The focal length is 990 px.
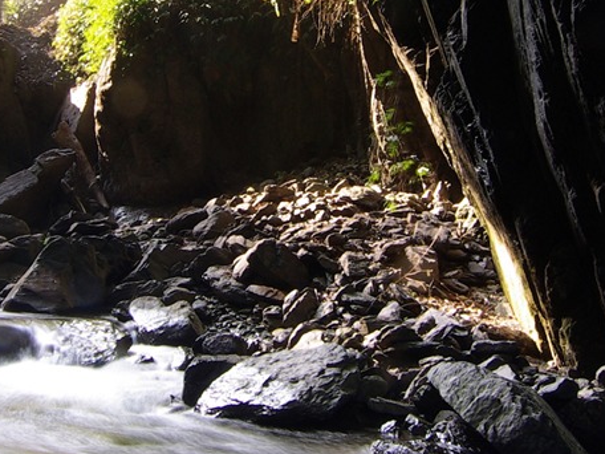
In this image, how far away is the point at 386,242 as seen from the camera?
10130 mm

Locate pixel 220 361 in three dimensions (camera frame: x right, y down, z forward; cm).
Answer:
(-64, 104, 779)

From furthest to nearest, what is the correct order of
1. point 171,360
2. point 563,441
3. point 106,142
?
1. point 106,142
2. point 171,360
3. point 563,441

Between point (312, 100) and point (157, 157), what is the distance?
2.41 m

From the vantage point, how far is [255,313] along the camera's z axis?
9.30m

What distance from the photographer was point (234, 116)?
13.8 metres

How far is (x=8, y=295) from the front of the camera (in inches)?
414

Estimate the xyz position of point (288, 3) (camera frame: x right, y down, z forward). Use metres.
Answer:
(-0.19, -2.96, 12.97)

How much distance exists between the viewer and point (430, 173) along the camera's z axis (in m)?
10.7

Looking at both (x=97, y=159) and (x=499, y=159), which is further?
(x=97, y=159)

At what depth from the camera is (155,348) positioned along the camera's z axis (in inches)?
353

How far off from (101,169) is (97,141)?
0.43 metres

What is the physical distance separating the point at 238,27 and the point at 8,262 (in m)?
4.50

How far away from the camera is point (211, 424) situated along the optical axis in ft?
22.9

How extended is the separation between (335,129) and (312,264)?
3.47 m

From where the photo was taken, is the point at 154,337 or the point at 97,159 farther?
the point at 97,159

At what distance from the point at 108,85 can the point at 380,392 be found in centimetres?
844

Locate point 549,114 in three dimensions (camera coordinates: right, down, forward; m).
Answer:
(1.60, -0.73, 6.49)

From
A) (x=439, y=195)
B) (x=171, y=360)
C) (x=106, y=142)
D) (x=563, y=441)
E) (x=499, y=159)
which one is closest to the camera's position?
(x=563, y=441)

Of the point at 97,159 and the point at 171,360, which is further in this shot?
the point at 97,159

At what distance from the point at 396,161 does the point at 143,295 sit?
315cm

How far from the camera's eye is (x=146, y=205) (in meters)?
14.0

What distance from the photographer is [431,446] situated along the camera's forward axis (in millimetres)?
6104
